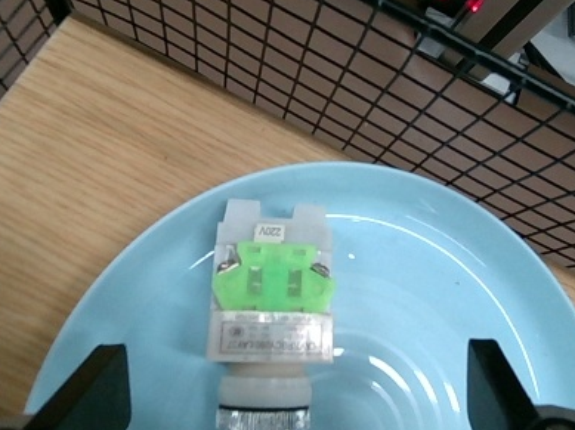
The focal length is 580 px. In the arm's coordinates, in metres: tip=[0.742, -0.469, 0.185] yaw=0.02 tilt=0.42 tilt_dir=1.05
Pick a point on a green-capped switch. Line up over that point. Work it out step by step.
Green-capped switch: at (275, 275)
Spot straight below the gripper: (300, 354)
Gap right in the image ~ -0.007 m
Gap up in the image ~ 0.022 m
Image right, in the arm's axes = (cos(yaw), sin(yaw)) = (cos(0.02), sin(0.02)) = (1.000, 0.020)
Image up, in the arm's axes = (-sin(yaw), cos(yaw)) = (-0.020, 1.000)
Move = gap right * image right + gap up * image up = -0.007 * (1.000, 0.020) + 0.022 * (-0.020, 1.000) = (-0.007, 0.022) m
Goal = tip + move = (0.742, -0.469) + (-0.007, 0.022) = (0.735, -0.447) m
Distance to move = sqrt((-0.007)**2 + 0.022**2) = 0.023 m
Lined up to begin with (within 0.02 m)? 0.023 >= 0.02, so no
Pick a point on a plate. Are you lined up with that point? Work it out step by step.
Plate: at (432, 272)
Spot straight below the gripper: (300, 354)
Gap right in the image ~ 0.052 m
Gap up in the image ~ 0.023 m
Image right, in the arm's axes = (cos(yaw), sin(yaw)) = (cos(0.02), sin(0.02)) = (1.000, 0.020)
Image up, in the arm's axes = (-sin(yaw), cos(yaw)) = (-0.020, 1.000)
Move = gap right * image right + gap up * image up = 0.052 * (1.000, 0.020) + 0.023 * (-0.020, 1.000) = (0.052, 0.024) m
Goal = tip + move = (0.742, -0.469) + (0.052, 0.024) = (0.794, -0.445) m
Distance to move = sqrt(0.052**2 + 0.024**2) = 0.057 m
Lined up (within 0.02 m)? 0.057 >= 0.02, so no
